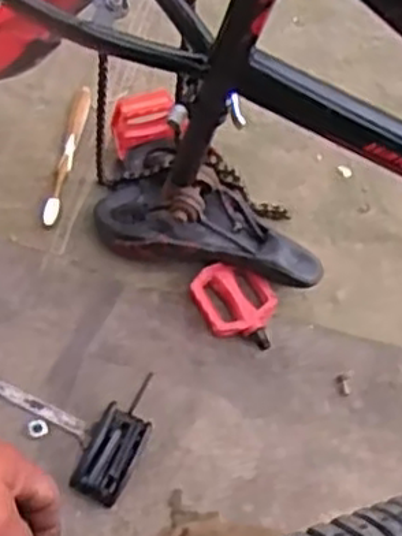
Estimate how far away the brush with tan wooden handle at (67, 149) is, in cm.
90.3
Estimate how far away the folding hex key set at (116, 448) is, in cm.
79.0
